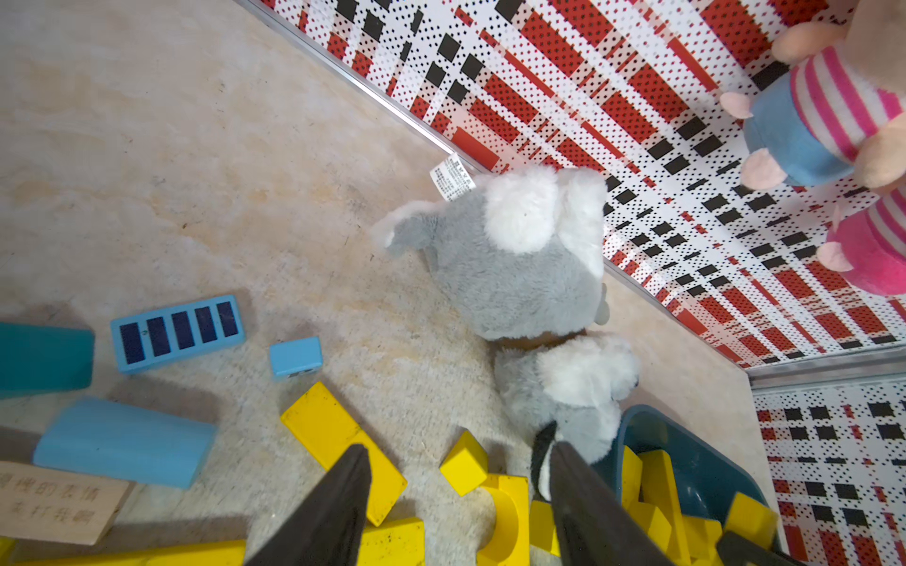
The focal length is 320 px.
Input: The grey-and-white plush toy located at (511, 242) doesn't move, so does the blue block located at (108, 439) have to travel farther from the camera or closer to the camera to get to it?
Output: farther
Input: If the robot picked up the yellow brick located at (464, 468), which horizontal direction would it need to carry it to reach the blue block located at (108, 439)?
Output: left
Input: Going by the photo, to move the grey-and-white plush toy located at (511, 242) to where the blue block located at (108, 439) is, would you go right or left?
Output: left
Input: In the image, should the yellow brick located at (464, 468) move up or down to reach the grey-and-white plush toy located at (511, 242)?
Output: up
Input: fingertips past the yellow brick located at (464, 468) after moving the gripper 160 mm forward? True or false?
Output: true
